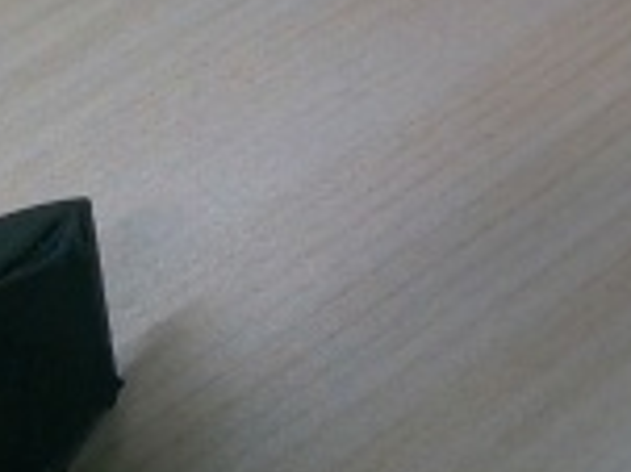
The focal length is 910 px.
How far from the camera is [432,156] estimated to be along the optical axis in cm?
11.3

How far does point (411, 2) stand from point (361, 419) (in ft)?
0.19

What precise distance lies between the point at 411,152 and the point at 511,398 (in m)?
0.03

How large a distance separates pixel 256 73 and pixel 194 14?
0.01m

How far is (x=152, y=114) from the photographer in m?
0.12

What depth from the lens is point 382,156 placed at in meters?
0.11

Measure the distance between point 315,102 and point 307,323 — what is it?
0.03 m

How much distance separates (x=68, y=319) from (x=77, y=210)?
10 millimetres

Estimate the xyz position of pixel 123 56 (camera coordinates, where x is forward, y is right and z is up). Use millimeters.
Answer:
(126, -25, 24)

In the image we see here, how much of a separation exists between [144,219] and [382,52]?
37 millimetres

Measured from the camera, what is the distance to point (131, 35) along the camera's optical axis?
127 millimetres

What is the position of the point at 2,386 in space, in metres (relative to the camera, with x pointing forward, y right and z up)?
(0.076, -0.024, -0.012)

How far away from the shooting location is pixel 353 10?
0.406ft

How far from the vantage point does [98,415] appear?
0.309ft

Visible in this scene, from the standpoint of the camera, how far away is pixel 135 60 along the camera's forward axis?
0.12m

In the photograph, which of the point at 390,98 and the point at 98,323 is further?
the point at 390,98

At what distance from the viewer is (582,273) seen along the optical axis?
10.4cm

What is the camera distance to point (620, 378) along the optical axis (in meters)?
0.10

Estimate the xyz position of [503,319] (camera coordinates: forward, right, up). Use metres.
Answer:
(0.104, 0.022, -0.010)
